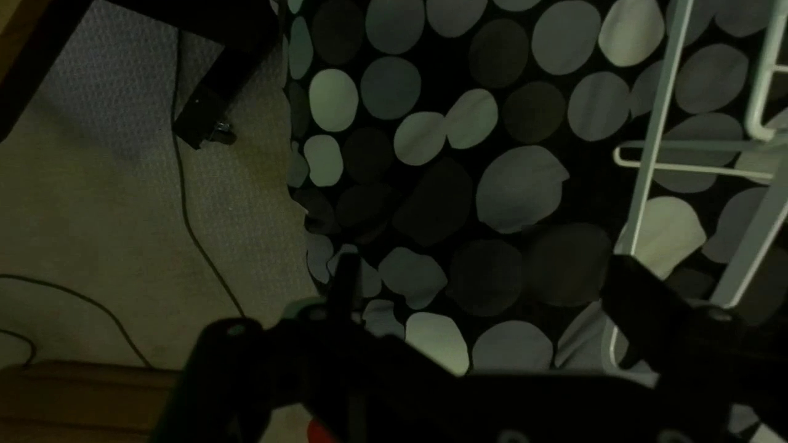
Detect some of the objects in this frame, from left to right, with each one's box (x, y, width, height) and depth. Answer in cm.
1. wooden furniture: [0, 362, 178, 81], 121.4 cm
2. black metal leg: [0, 0, 92, 142], 46.2 cm
3. black metal leg: [173, 22, 104, 128], 106.9 cm
4. polka dot fabric: [284, 0, 479, 375], 40.7 cm

